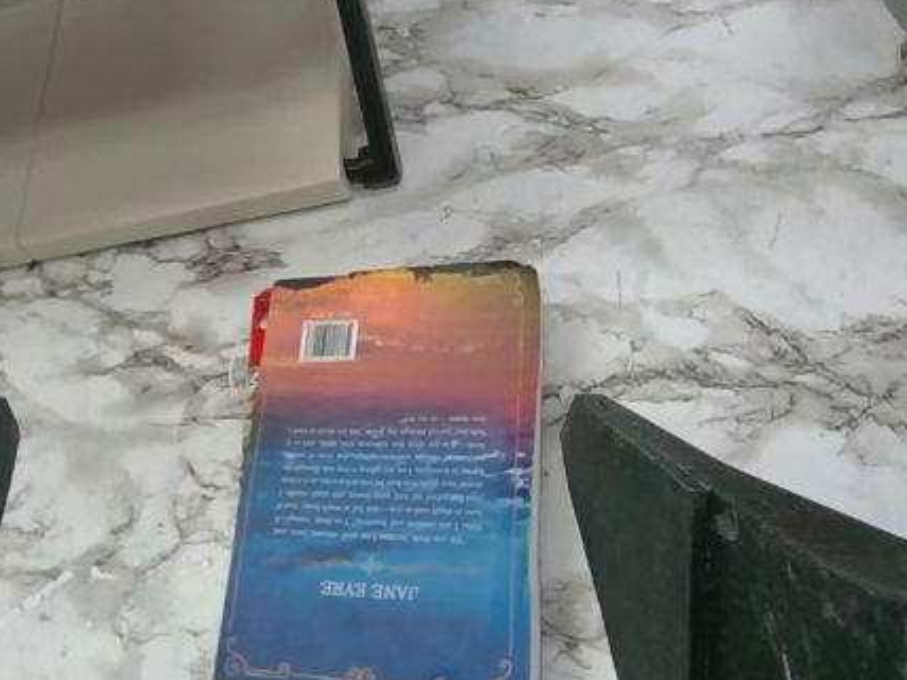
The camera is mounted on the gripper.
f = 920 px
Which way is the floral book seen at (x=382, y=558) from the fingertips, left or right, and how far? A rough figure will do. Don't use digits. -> Three centimetres right
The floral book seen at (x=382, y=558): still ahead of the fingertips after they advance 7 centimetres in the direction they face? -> Yes
